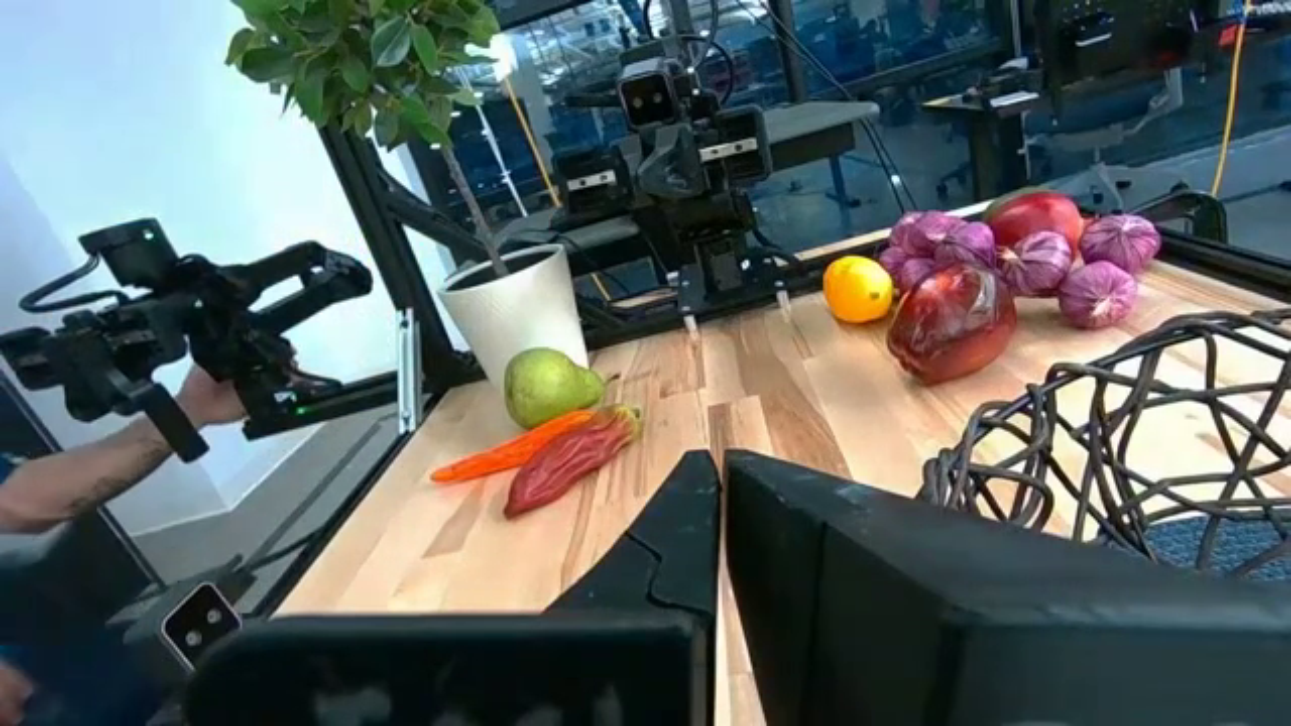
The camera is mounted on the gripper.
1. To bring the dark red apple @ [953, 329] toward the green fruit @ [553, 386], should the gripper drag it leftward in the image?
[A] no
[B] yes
B
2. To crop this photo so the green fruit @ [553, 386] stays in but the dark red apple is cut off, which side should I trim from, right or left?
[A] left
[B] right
B
